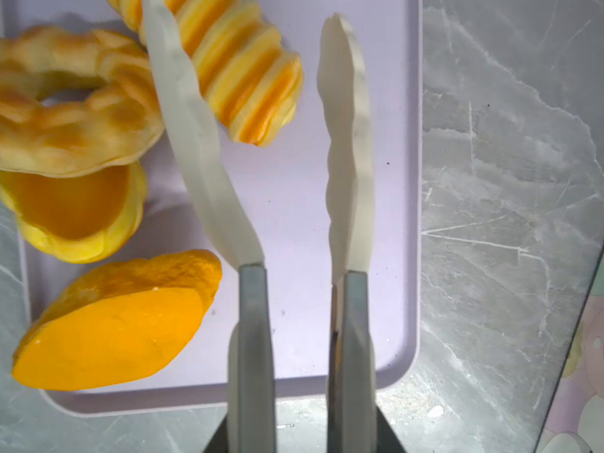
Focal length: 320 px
If the small tart located at (73, 213) were turned to face the ridged loaf located at (222, 44), would it be facing to the right or left in the photo? right
Tap the oval bun located at (119, 327) on its right side, camera view. Does the oval bun located at (119, 327) end up closer or farther, relative to the ridged loaf located at (222, 44)? farther
In the camera view, which side of the small tart located at (73, 213), right or left, faces toward the gripper? right
